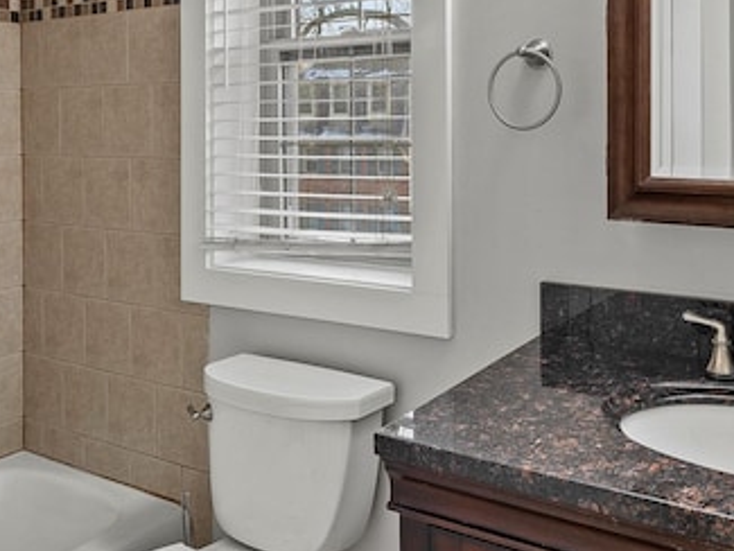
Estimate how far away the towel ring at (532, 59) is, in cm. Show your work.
Endpoints: (528, 39), (528, 132)
Actual size ≈ 19.3 cm
Size in pixels = 132 - 39 = 93 px
Focal length ≈ 810 px
Distance = focal length * actual size / size in pixels = 810 * 19.3 / 93 = 168.1 cm
